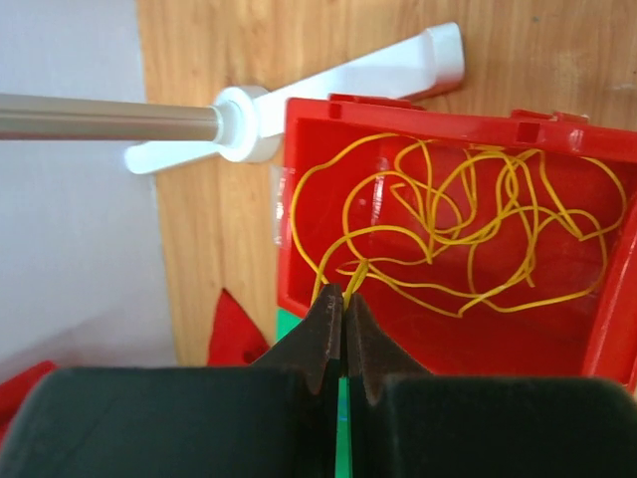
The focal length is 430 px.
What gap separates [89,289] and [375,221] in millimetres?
336

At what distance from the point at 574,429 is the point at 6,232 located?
475 millimetres

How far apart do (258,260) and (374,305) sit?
177 mm

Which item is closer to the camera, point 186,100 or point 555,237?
point 555,237

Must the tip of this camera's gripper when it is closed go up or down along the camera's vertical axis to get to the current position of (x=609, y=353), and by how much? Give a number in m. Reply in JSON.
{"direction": "down", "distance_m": 0.028}

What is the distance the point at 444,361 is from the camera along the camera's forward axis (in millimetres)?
196

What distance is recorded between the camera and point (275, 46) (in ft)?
1.060

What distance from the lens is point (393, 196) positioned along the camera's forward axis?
27.1cm

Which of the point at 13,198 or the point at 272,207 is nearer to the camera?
the point at 272,207

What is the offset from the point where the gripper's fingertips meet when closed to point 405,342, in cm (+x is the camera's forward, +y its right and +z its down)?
(6.1, 3.4, 3.1)

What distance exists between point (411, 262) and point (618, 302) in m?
0.122

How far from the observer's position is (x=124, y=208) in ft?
1.552

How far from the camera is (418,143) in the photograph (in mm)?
248

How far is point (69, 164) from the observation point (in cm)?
42.7

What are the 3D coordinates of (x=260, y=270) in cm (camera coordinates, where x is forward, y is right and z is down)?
(39.4, -5.2, 2.8)

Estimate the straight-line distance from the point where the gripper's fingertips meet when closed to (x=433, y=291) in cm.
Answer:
11.8

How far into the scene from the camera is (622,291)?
0.163 meters

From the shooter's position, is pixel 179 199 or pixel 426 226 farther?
pixel 179 199

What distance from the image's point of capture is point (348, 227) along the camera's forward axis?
0.269 m

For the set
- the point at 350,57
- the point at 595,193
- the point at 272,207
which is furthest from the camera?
the point at 272,207

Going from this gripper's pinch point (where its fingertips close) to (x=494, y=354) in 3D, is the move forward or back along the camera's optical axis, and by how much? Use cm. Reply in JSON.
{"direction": "forward", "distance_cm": 5.3}

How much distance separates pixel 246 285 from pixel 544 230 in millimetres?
276

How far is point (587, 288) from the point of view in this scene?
0.667ft

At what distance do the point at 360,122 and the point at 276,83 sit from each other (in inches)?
6.41

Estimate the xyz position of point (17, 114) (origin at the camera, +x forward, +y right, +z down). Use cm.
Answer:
(22.6, -15.2, -6.3)

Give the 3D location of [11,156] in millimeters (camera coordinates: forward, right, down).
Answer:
(392, -268, -72)

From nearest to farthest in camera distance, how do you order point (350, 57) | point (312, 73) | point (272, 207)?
point (350, 57), point (312, 73), point (272, 207)
